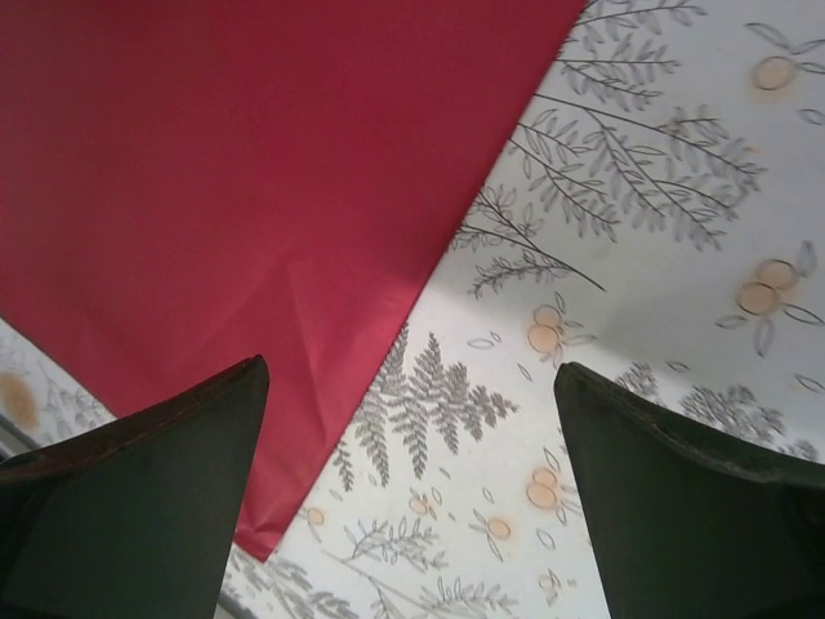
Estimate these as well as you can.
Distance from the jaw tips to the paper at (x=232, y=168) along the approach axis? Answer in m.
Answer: Around 0.094 m to go.
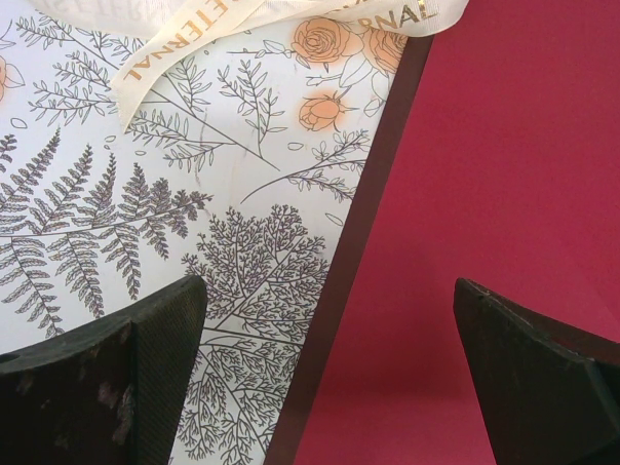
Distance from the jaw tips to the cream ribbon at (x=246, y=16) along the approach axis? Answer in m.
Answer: Around 0.130 m to go.
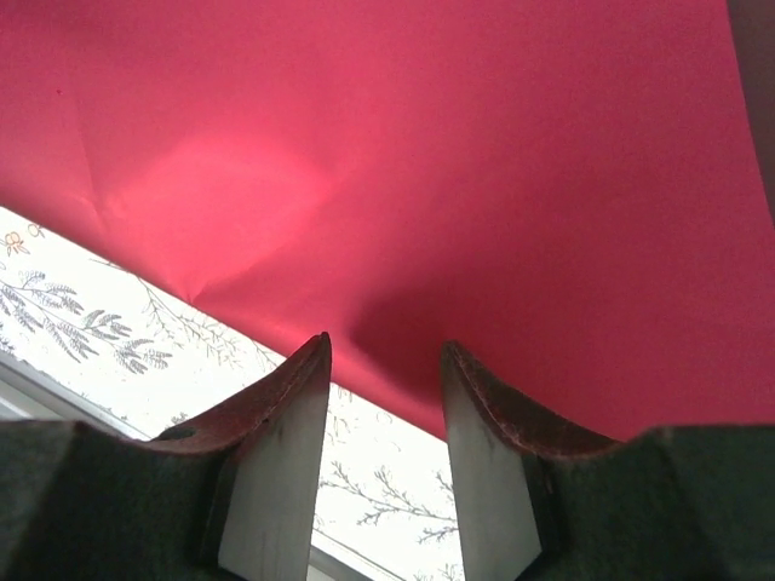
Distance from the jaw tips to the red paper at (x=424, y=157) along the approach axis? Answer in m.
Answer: Around 0.047 m to go.
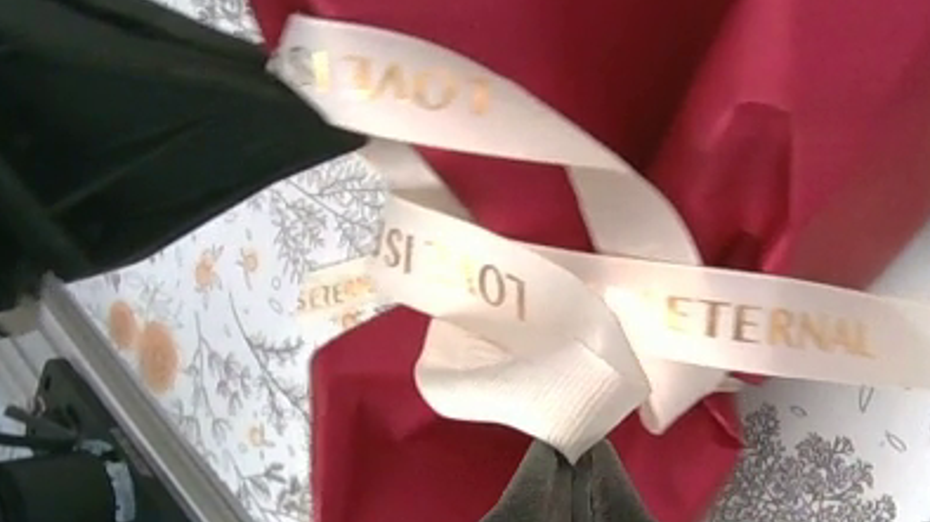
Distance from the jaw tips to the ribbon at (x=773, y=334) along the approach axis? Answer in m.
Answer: Around 0.069 m to go.
